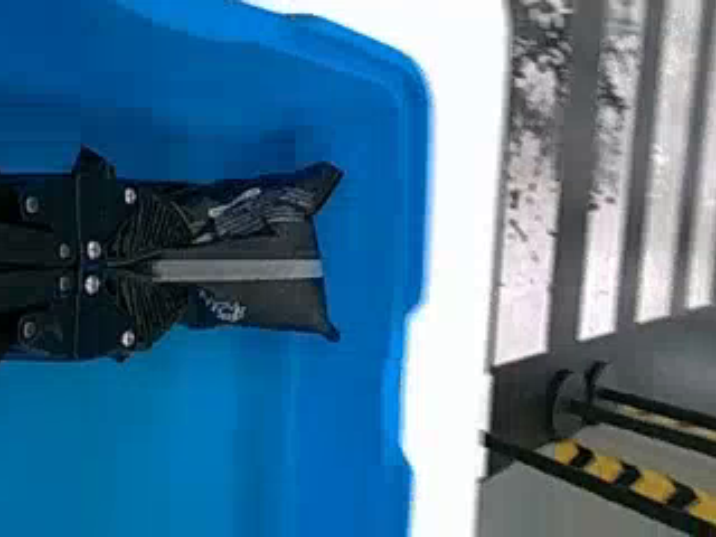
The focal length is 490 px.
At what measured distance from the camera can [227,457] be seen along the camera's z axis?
0.263m

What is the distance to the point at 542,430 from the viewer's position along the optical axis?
218.0 centimetres

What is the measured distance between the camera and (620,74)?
7.623 feet

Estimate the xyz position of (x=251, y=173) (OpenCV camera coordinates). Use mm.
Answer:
(-57, -51, 256)

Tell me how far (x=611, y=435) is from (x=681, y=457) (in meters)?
0.282

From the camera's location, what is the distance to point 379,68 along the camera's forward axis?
0.702 ft

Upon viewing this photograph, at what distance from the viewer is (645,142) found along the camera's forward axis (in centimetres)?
262.2

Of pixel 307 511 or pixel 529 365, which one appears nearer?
pixel 307 511

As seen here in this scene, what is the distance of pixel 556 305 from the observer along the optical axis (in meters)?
2.137

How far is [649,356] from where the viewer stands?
302.9 cm

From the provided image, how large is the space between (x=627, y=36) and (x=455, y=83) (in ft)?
8.227

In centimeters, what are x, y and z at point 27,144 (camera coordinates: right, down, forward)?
(-13.1, -4.9, 18.6)

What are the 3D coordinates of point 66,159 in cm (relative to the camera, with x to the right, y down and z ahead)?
(-12.1, -4.5, 19.5)

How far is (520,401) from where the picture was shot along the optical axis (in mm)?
2021

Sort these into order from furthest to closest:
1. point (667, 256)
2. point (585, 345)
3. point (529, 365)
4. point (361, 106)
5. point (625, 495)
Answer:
point (667, 256), point (585, 345), point (529, 365), point (625, 495), point (361, 106)

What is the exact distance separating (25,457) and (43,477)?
1.3 centimetres

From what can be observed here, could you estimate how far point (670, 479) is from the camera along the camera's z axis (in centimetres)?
197.6

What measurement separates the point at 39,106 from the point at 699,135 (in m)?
3.922

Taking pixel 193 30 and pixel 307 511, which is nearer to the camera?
pixel 193 30

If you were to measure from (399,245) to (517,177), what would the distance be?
172.3 centimetres

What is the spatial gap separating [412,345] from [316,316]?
5.12 inches

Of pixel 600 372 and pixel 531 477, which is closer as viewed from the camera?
pixel 531 477

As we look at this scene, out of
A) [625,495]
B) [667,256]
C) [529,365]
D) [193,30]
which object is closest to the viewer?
[193,30]
